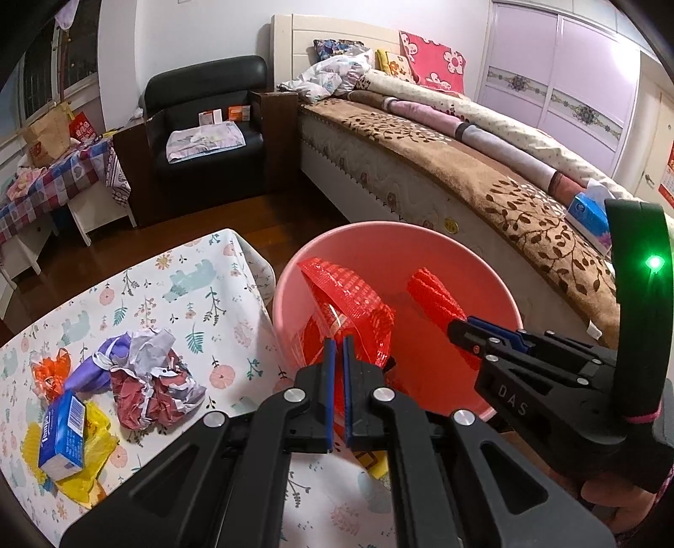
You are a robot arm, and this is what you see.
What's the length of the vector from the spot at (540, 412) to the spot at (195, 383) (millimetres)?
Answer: 204 millimetres
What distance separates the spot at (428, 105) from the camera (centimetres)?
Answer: Around 77.5 centimetres.
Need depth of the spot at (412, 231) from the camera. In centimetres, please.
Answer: Maybe 27.7 centimetres.
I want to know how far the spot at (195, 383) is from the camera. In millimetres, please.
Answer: It's 159 millimetres away.
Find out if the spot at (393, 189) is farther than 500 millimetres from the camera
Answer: yes
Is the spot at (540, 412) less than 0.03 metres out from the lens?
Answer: no
